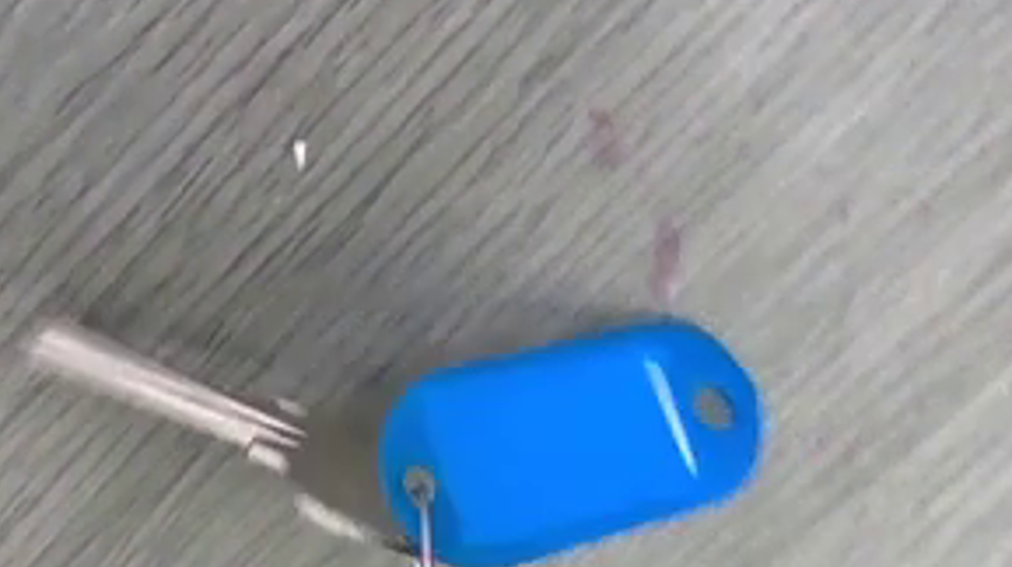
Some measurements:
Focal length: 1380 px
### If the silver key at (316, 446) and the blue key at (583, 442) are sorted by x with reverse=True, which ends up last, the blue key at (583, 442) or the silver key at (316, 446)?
the silver key

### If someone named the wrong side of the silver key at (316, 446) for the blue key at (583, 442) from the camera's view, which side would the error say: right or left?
left

